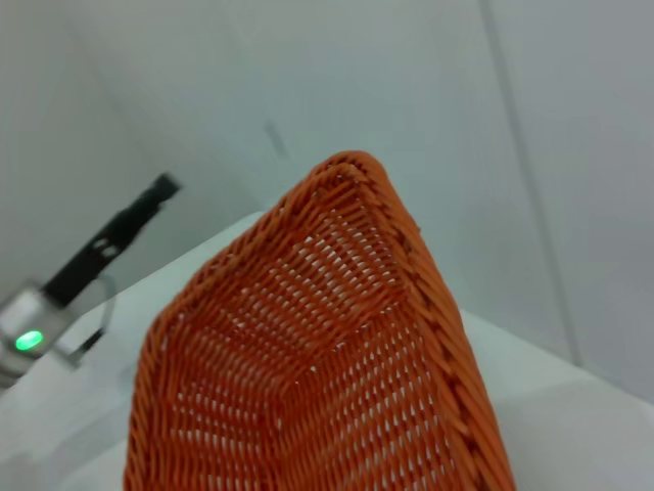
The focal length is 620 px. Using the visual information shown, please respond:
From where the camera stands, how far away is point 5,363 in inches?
23.73

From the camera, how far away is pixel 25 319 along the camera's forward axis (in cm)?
60.7

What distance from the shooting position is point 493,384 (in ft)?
1.752

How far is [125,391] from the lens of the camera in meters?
0.771

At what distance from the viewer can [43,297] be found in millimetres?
615

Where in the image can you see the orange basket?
(317, 358)

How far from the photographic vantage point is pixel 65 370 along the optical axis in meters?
0.864
